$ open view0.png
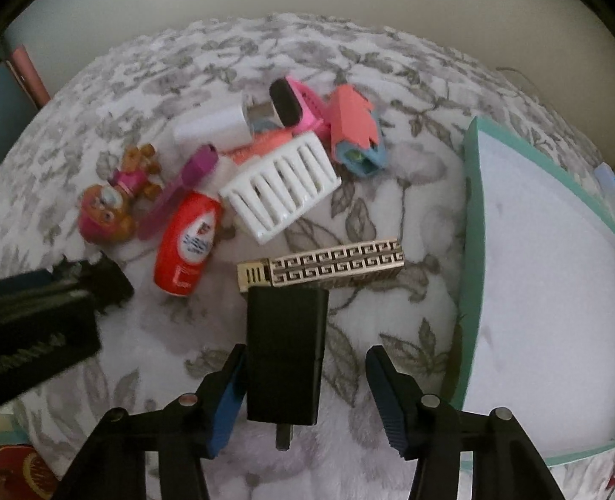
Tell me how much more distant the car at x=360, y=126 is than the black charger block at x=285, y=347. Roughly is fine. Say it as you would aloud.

six centimetres

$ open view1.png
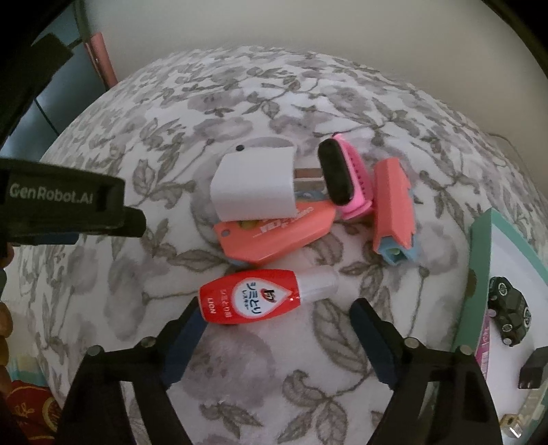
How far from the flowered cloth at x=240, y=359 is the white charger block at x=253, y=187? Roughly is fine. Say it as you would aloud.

nine centimetres

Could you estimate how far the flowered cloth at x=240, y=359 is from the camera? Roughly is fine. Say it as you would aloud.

eleven centimetres

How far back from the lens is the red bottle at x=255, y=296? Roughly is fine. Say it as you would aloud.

ten centimetres

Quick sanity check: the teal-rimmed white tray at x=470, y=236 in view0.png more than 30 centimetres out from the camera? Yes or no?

no

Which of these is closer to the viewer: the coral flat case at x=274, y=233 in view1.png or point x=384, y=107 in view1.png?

the coral flat case at x=274, y=233 in view1.png

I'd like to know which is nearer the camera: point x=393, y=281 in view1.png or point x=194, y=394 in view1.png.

point x=194, y=394 in view1.png

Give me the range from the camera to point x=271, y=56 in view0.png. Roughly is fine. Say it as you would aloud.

twenty-four centimetres

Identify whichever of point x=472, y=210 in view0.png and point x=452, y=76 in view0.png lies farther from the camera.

point x=452, y=76 in view0.png

